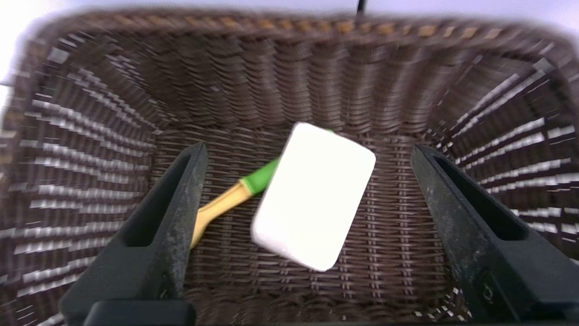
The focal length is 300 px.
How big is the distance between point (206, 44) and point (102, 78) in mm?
78

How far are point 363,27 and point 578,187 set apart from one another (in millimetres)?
126

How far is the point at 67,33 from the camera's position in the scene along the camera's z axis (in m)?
0.17

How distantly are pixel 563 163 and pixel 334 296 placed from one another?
15.2 centimetres

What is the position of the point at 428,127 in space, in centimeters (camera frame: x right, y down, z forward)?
(10.4, -2.7, 22.6)

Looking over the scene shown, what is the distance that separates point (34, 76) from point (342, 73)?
17.3 centimetres

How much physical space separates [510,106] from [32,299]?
0.28 metres

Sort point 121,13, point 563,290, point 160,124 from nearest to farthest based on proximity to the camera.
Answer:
1. point 563,290
2. point 121,13
3. point 160,124

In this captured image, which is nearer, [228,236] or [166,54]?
[166,54]

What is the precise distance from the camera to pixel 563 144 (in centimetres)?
14.4

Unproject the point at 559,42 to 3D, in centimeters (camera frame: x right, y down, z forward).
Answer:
(13.1, -5.8, 14.6)

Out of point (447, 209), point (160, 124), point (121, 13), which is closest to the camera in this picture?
point (447, 209)

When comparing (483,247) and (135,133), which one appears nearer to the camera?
(483,247)

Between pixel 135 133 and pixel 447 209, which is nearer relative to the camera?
pixel 447 209

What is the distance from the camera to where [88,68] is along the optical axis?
18.3 centimetres

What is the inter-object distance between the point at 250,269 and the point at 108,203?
0.11m

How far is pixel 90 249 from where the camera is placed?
0.636 ft

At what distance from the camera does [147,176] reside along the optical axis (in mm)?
240

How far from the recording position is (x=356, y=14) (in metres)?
0.16

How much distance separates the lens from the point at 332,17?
158 millimetres

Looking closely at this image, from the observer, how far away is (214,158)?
243 millimetres

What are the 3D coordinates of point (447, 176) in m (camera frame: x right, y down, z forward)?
(0.054, 0.005, 0.103)

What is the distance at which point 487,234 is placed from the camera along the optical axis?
7.9 cm
